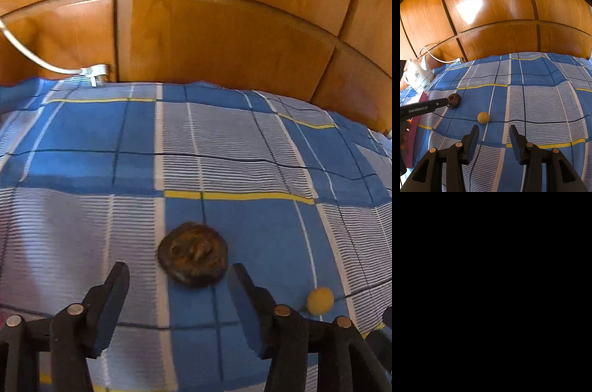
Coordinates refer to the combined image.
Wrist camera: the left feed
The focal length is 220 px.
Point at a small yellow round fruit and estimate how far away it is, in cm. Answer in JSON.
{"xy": [319, 301], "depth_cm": 13.4}
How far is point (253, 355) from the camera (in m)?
0.124
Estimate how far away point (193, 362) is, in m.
0.119
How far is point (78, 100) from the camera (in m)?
0.255
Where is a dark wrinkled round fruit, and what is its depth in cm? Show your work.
Pixel: (194, 254)
Edges: (170, 231), (219, 280)
Span in the image = sqrt((219 - 170)^2 + (280 - 231)^2) = 69 px
Physical span ≈ 4.7 cm
Distance from the camera = focal length * physical span / span in the image = 220 * 4.7 / 69 = 15.0 cm
